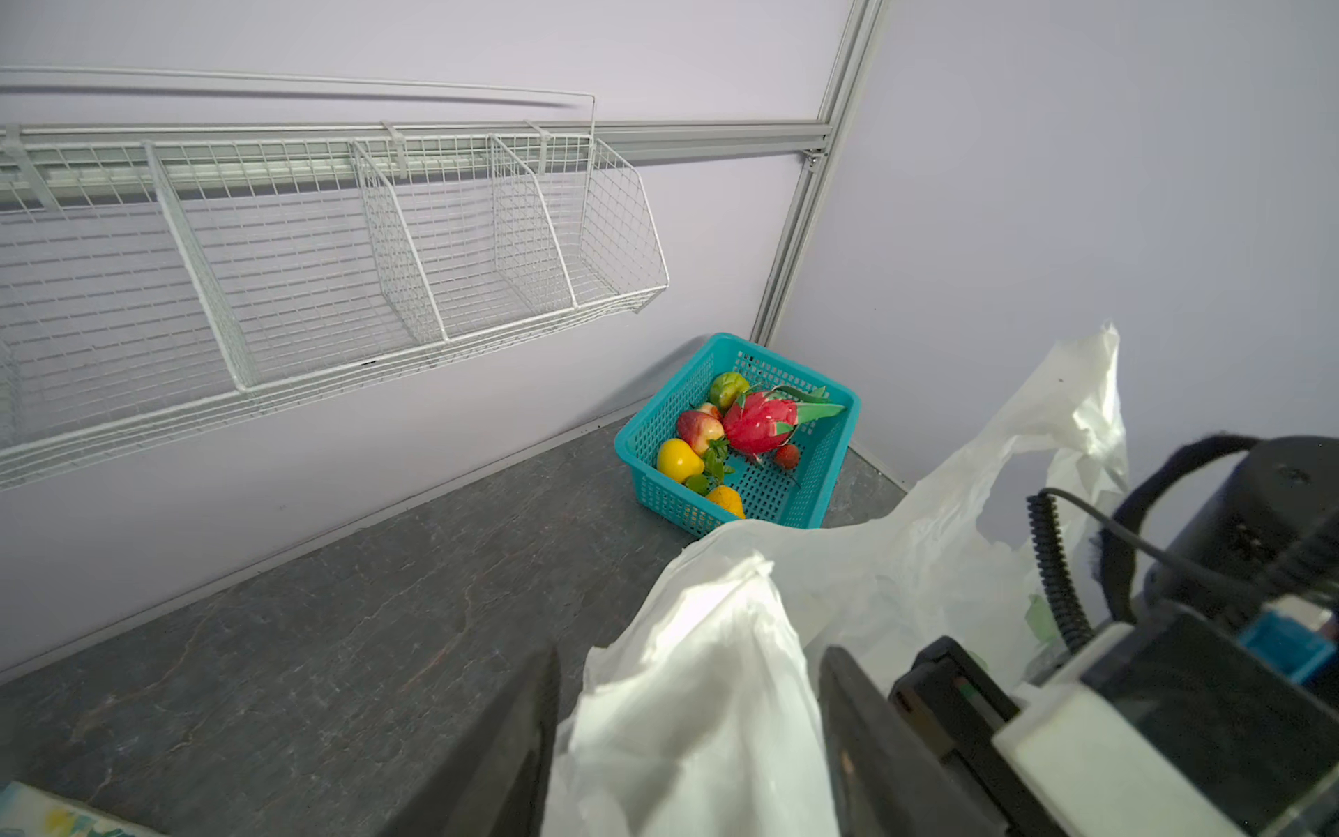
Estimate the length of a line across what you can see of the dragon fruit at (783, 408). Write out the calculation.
Physical span ≈ 16.1 cm
Opposite edges: (728, 440), (815, 390)
Span in pixels = √((815 − 728)² + (440 − 390)²) = 100 px
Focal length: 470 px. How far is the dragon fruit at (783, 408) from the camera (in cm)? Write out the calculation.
Depth = focal length × physical span / span in pixels = 470 × 16.1 / 100 = 75.7 cm
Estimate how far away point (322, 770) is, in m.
0.398
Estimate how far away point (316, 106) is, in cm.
34.7
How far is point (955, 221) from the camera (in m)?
0.676
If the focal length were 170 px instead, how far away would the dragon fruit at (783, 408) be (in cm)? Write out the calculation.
Depth = focal length × physical span / span in pixels = 170 × 16.1 / 100 = 27.4 cm
